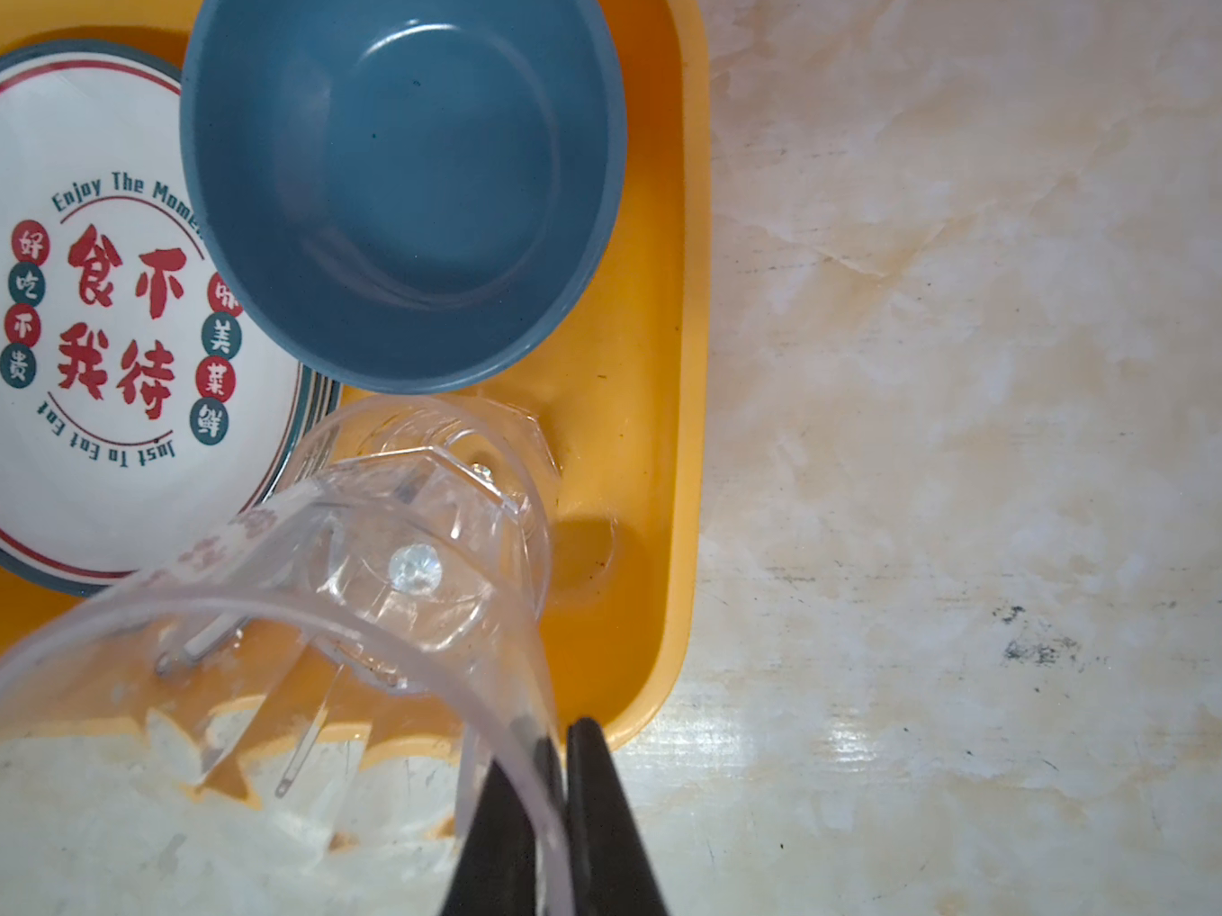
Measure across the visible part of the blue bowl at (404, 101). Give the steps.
True size ≈ 11.6 cm
Edges: (182, 144), (624, 144)
Apparent size = 624 − 182 = 442 px
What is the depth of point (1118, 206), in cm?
21.8
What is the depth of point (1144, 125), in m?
0.214
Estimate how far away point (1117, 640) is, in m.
0.229
